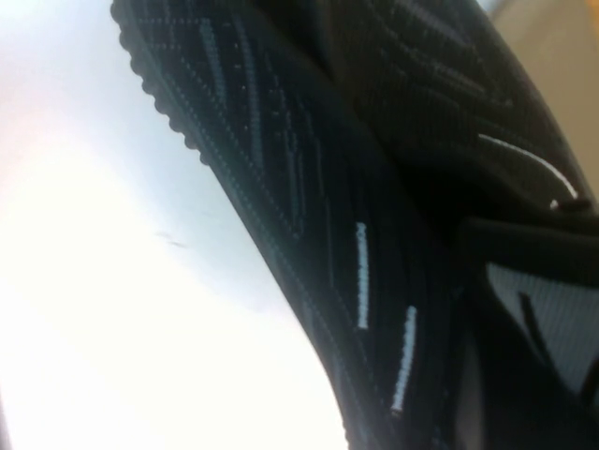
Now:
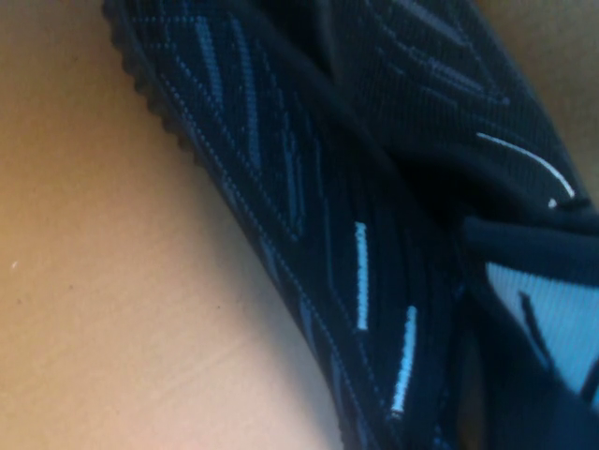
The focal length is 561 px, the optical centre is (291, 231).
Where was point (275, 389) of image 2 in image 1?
out of view
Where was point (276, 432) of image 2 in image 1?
out of view
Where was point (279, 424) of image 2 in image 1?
out of view
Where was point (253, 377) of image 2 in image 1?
out of view
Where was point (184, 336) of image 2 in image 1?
out of view
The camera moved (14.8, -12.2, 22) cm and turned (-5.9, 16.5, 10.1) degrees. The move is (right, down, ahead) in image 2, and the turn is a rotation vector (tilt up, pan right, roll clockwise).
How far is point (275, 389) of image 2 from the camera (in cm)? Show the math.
Match in image 1: out of view, so can't triangulate
Estimated depth ~ 22.4 cm
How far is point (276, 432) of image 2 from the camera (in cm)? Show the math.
Match in image 1: out of view, so can't triangulate
Estimated depth ~ 22.5 cm
